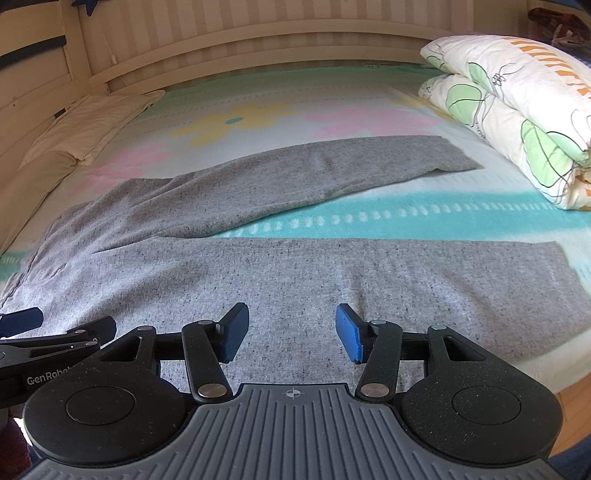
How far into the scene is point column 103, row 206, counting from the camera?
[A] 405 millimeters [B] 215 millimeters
[A] 405 millimeters
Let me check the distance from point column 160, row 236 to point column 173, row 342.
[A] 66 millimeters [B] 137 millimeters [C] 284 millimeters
[C] 284 millimeters
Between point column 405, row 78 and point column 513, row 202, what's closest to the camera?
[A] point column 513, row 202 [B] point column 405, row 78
[A] point column 513, row 202
